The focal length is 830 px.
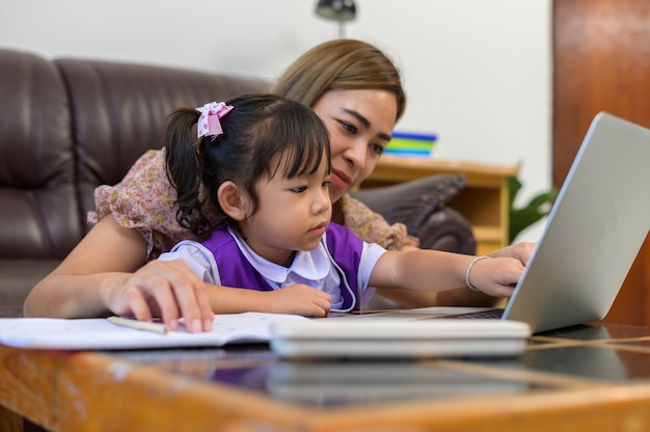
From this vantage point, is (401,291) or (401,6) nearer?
(401,291)

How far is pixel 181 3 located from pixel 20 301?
66.2 inches

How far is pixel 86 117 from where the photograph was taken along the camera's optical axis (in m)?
2.29

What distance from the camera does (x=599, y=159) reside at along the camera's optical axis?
751mm

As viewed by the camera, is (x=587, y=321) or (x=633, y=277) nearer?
(x=587, y=321)

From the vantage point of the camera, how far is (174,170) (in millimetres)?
1205

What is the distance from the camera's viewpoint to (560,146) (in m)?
4.07

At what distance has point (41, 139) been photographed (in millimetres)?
2225

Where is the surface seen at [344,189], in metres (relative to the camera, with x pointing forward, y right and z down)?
(1.51, 0.04, -0.05)

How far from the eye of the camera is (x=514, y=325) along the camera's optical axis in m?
0.61

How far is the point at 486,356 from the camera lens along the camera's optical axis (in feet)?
1.99

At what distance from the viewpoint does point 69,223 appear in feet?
7.17

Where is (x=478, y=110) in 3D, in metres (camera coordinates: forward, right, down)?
(3.85, 0.71, -0.49)

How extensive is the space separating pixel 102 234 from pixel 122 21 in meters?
1.97

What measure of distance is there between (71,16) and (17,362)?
244cm

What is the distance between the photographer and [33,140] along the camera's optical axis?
7.27 feet

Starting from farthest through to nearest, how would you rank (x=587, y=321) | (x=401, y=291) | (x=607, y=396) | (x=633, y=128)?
(x=401, y=291)
(x=587, y=321)
(x=633, y=128)
(x=607, y=396)

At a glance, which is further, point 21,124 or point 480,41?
point 480,41

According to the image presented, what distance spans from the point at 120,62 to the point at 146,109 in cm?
22

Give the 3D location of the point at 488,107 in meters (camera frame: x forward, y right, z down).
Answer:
(3.88, 0.77, -0.51)

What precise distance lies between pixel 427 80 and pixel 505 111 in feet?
1.55

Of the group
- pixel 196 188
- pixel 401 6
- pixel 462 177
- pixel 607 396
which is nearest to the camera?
pixel 607 396

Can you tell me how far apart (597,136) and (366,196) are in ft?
4.77
